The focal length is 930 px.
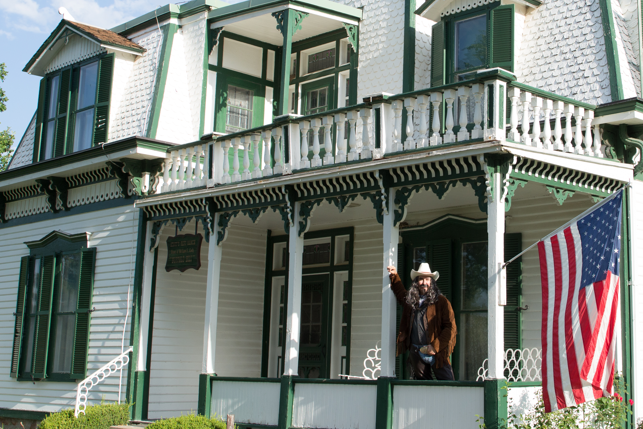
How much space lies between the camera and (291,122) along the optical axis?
1420 cm

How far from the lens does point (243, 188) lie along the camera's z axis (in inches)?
582

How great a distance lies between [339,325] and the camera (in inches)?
659

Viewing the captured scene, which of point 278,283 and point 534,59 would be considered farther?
point 278,283

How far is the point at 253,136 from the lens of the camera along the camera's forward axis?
15.0 m

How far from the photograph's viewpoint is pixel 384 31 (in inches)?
663

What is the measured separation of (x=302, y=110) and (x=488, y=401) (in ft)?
29.5

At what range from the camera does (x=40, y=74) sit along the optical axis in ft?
70.8

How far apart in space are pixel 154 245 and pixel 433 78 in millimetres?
5946

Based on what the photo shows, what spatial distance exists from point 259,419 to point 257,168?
381 centimetres

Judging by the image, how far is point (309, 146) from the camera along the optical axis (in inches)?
549

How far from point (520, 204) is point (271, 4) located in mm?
6008

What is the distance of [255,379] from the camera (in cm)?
1430

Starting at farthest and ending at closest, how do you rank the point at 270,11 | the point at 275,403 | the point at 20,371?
the point at 20,371
the point at 270,11
the point at 275,403

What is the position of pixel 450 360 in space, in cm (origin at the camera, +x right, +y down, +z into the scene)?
(180, 203, 1302)

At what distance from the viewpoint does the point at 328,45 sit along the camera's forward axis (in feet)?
59.3

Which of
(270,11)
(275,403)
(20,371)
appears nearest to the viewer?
(275,403)

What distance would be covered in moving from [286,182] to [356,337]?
3575mm

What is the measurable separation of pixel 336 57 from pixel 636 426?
916 centimetres

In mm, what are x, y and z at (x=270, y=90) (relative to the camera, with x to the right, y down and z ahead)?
(-1036, -2554, 19125)

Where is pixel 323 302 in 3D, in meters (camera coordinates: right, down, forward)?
(0.06, 1.58, 16.97)

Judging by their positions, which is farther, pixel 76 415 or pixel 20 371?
pixel 20 371
